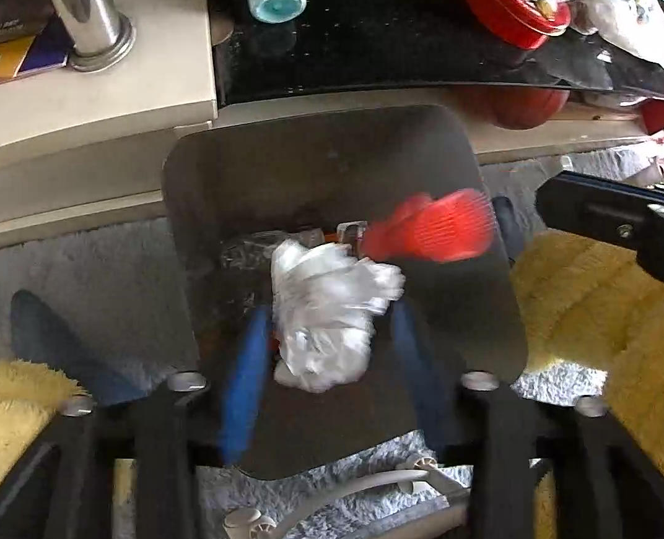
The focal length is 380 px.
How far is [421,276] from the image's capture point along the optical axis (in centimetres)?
21.6

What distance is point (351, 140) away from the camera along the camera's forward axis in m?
0.21

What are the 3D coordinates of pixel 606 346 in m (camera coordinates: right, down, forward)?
(0.233, 0.076, 0.262)

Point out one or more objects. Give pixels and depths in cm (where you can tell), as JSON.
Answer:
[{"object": "crumpled paper ball", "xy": [328, 310]}, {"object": "white cable", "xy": [335, 496]}, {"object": "low shelf", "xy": [44, 124], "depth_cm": 17.3}, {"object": "cone", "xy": [428, 226]}, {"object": "dark bin", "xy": [335, 161], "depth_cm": 20.8}]

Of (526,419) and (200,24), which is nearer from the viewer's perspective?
(526,419)

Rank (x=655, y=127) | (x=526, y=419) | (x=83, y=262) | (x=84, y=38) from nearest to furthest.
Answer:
1. (x=526, y=419)
2. (x=84, y=38)
3. (x=83, y=262)
4. (x=655, y=127)

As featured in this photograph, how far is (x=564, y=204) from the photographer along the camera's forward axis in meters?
0.11

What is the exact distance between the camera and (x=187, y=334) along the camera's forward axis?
1.281ft

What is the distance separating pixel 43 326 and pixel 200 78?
0.33 metres

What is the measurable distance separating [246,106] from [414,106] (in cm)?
11.0

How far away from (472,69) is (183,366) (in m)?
0.40

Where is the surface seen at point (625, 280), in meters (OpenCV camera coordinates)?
(0.242, 0.019, 0.248)

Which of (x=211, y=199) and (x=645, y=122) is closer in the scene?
(x=211, y=199)

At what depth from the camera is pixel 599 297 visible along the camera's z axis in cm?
27.0

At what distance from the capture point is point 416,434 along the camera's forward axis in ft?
1.45

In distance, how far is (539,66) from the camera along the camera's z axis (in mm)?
294

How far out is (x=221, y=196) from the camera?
19.1 cm

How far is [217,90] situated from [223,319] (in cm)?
14.1
